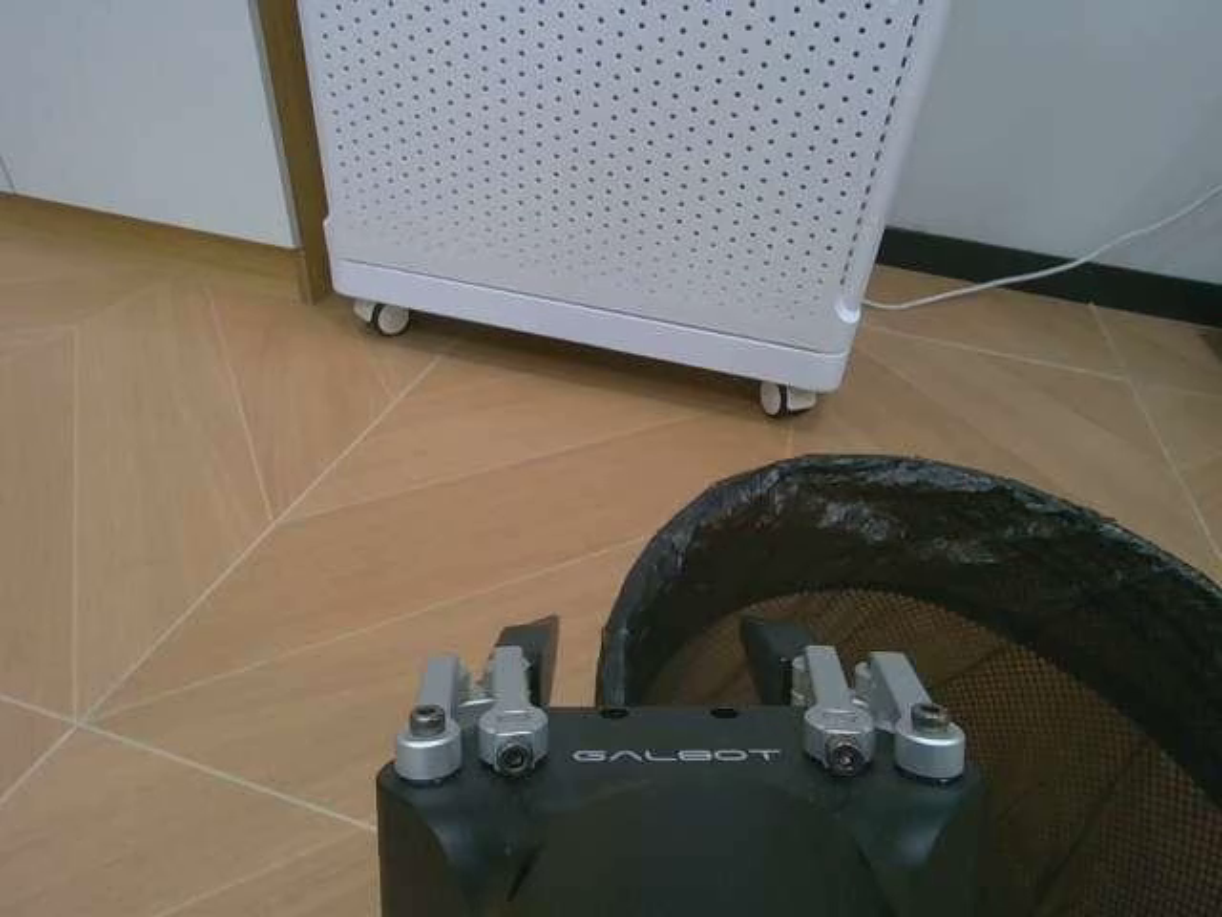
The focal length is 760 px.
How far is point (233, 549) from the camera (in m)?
0.597
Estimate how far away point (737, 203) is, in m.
0.657
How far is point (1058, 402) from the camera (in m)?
0.882
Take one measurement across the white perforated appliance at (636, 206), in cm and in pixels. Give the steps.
Actual span ≈ 53.9 cm
Opposite edges: (329, 206), (884, 206)
Span in pixels = 884 - 329 = 555 px
